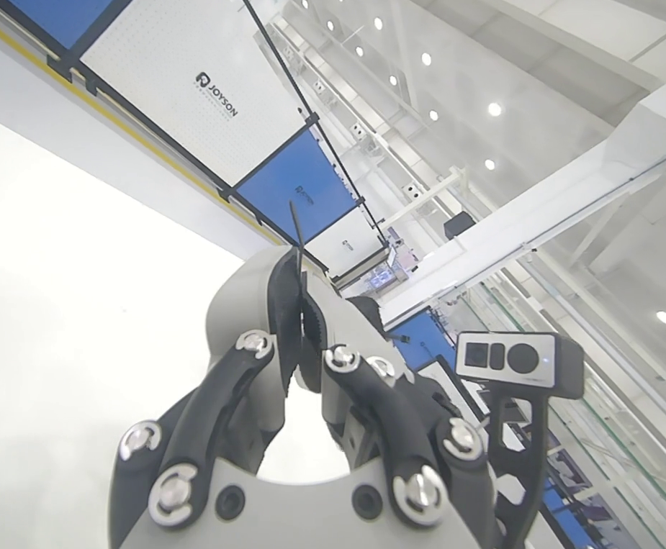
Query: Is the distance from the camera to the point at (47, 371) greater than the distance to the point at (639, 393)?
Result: no
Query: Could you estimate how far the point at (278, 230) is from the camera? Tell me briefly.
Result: The point at (278, 230) sits about 3.25 m away.
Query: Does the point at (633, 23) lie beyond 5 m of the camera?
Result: no
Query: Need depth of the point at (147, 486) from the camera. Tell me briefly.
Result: 0.07 m or so.
